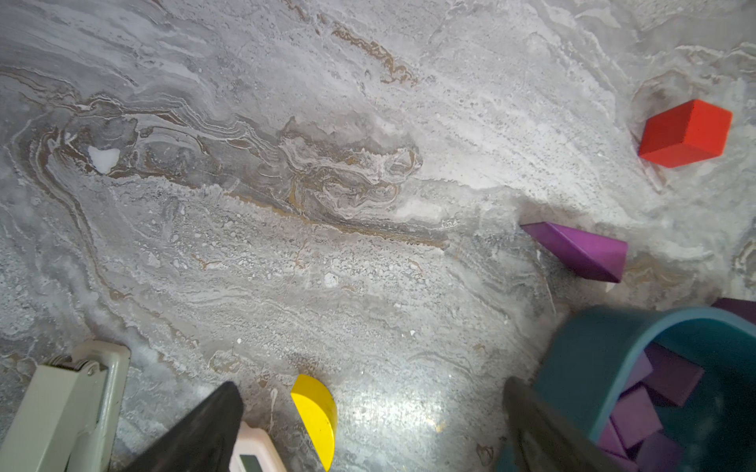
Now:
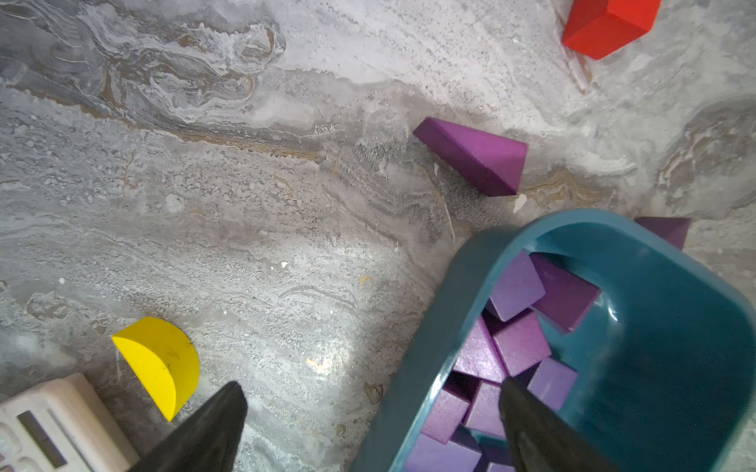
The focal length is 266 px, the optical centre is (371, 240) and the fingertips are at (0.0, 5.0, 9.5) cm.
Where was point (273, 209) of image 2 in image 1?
[406, 286]
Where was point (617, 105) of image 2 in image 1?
[690, 202]
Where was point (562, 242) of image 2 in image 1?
[673, 328]
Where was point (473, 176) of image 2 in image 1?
[577, 264]
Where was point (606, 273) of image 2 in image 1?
[708, 355]
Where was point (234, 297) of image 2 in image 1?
[370, 360]
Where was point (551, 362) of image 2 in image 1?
[659, 436]
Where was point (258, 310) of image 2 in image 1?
[388, 372]
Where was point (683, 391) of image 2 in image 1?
out of view
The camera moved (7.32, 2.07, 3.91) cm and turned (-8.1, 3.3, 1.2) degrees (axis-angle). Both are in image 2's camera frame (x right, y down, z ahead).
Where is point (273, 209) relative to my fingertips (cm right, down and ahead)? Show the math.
In image 1: (406, 286)
Lens distortion: small
Without the rotation = (406, 286) rotated by (8.1, -3.3, -1.2) degrees = (391, 247)
Parallax in x = 391 − 273 = 118 px
Pixels from centre = 391 − 371 = 20 px
Depth = (focal length × move right − pixels from centre × move ahead) ÷ parallax = (266 × 7.32 − 20 × 3.91) ÷ 118 = (1947.12 − 78.2) ÷ 118 = 1868.92 ÷ 118 = 15.8 cm
Right of the camera = (x − centre x) × depth ÷ focal length = (273 − 371) × 15.8 ÷ 266 = -5.8 cm
Down from the camera = (y − centre y) × depth ÷ focal length = (209 − 240) × 15.8 ÷ 266 = -1.8 cm
Offset = (right, down, depth) − fingertips = (-5.8, -1.8, 15.8) − (0.0, 5.0, 9.5) = (-5.8, -6.8, 6.3) cm
If I closed now, would that point be between the fingertips? no
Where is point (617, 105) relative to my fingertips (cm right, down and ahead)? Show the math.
In image 1: (690, 202)
Lens distortion: small, but non-square pixels can throw off triangulation
Depth by eye ≈ 17.4 cm
Right of the camera ≈ 16.2 cm
Down from the camera ≈ -8.4 cm
Offset = (right, down, depth) − fingertips = (16.2, -8.4, 17.4) − (0.0, 5.0, 9.5) = (16.2, -13.4, 7.9) cm
If I closed now, would that point be between the fingertips? no
